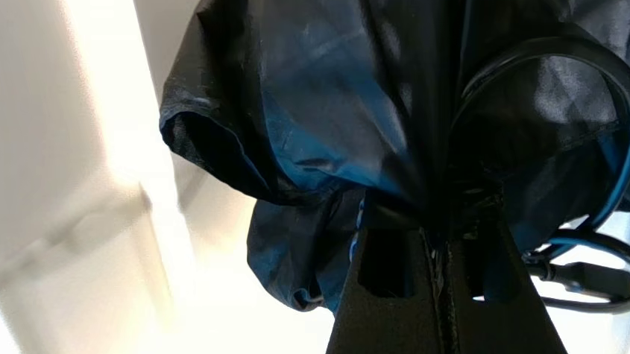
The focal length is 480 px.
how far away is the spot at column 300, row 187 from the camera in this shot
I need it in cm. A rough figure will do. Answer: around 13 centimeters
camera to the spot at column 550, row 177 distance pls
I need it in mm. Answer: around 116 millimeters
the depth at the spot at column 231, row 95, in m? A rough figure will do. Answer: around 0.12 meters
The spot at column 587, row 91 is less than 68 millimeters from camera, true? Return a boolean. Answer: false
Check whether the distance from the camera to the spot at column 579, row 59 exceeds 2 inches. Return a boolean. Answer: true
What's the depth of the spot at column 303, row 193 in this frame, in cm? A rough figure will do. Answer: around 13 centimeters
